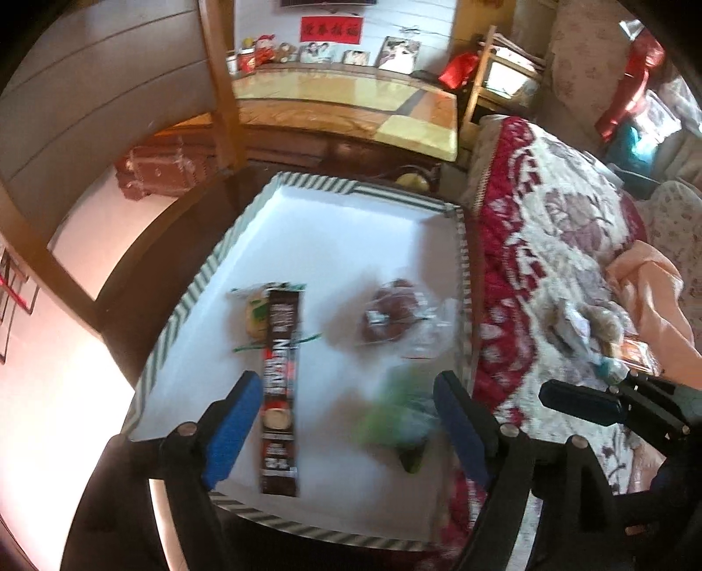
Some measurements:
d_depth(the white tray located at column 351, row 229, the spot at pixel column 222, row 326): 3.2 in
d_depth(the spot at pixel column 386, row 353, the spot at pixel column 415, row 496): 2.7 in
d_depth(the spot at pixel column 182, row 157, the spot at pixel column 371, row 192): 15.6 in
3D dist the white tray located at column 351, row 229 to the spot at pixel column 289, row 174: 4.2 in
